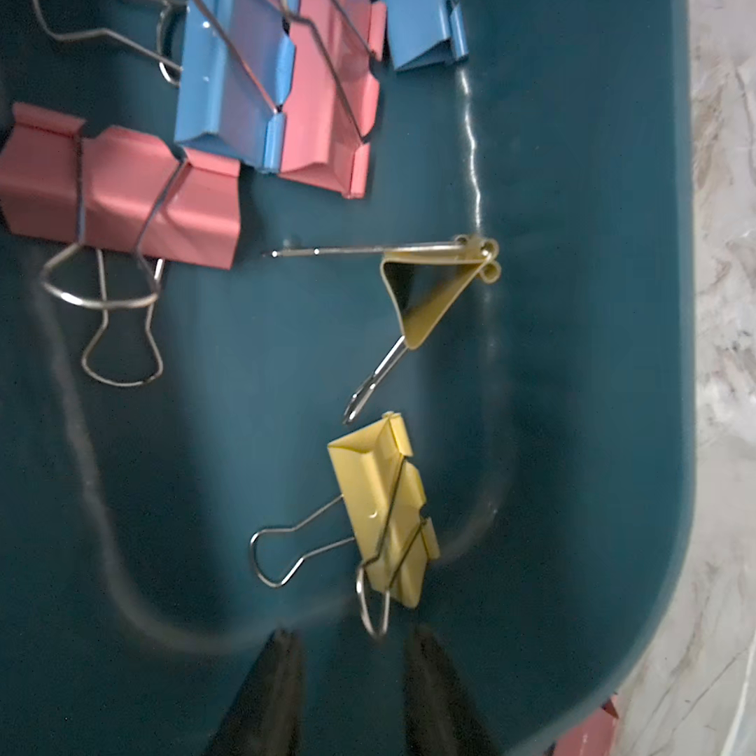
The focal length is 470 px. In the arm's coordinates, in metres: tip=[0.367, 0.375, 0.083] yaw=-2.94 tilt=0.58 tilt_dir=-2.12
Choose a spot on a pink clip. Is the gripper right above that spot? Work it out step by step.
Pink clip: pixel (324, 157)
Spot straight below the gripper: (282, 545)
Offset right in the image ≈ 0.005 m
Offset up in the image ≈ 0.103 m
Image right, in the arm's axes = (cos(yaw), sin(yaw)) = (cos(-2.94), sin(-2.94)) = (-0.980, -0.200)
Image up, in the arm's axes = (-sin(yaw), cos(yaw)) = (0.200, -0.980)
Move = offset right × image right + offset up × image up = 0.005 × (-0.980, -0.200) + 0.103 × (0.200, -0.980) = (0.016, -0.102) m
New position = tip + move = (0.367, 0.375) + (0.016, -0.102) = (0.383, 0.273) m
Length of the move = √(0.016² + (-0.102)²) = 0.103 m
Lined up (within 0.02 m)? 0.103 ≥ 0.02, so no
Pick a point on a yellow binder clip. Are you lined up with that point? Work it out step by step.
Yellow binder clip: pixel (375, 469)
Spot straight below the gripper: (282, 545)
Offset right in the image ≈ 0.024 m
Offset up in the image ≈ 0.024 m
Image right, in the arm's axes = (cos(yaw), sin(yaw)) = (cos(-2.94), sin(-2.94)) = (-0.980, -0.200)
Image up, in the arm's axes = (-sin(yaw), cos(yaw)) = (0.200, -0.980)
Move = offset right × image right + offset up × image up = 0.024 × (-0.980, -0.200) + 0.024 × (0.200, -0.980) = (-0.019, -0.028) m
New position = tip + move = (0.367, 0.375) + (-0.019, -0.028) = (0.348, 0.347) m
Length of the move = √((-0.019)² + (-0.028)²) = 0.034 m
Lined up (within 0.02 m)? 0.034 ≥ 0.02, so no
